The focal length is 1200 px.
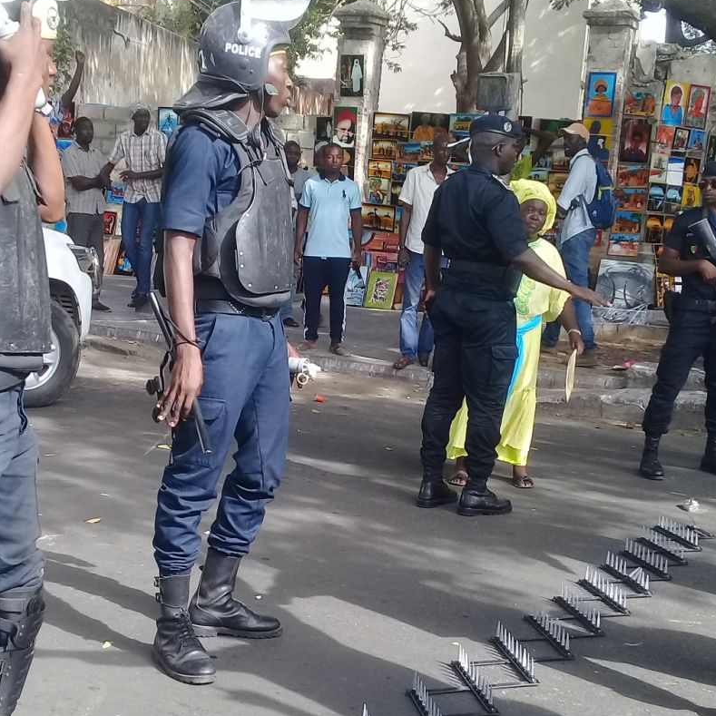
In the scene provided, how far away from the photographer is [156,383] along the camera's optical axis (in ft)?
13.4

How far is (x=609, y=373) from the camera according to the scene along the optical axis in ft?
35.2

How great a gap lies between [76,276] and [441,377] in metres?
3.03

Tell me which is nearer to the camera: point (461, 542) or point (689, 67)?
point (461, 542)

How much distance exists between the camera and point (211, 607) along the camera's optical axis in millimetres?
4327

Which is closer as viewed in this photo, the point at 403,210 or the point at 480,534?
the point at 480,534

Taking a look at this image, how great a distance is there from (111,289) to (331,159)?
469 cm

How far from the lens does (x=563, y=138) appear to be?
14003mm

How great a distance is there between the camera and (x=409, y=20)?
37308mm

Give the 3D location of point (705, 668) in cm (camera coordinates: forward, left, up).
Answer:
(444, -129, -115)

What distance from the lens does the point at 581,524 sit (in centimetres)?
636

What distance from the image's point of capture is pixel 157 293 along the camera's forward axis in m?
4.05

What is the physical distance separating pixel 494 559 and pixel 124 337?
6.59 metres

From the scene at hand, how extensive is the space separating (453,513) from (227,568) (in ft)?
7.40

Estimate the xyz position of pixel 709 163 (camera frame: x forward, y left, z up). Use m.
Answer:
(7.51, -2.16, 1.19)

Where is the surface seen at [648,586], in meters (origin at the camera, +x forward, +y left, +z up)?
(5.34, -1.30, -1.02)

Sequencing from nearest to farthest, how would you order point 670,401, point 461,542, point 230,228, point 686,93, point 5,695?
point 5,695 → point 230,228 → point 461,542 → point 670,401 → point 686,93

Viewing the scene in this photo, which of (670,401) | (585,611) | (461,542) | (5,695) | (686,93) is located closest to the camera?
(5,695)

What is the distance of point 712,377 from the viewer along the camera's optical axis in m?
7.69

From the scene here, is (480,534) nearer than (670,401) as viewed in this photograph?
Yes

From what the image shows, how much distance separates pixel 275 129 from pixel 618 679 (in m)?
2.29

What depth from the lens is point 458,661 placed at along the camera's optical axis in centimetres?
420

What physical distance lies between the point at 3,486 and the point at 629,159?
42.7 feet
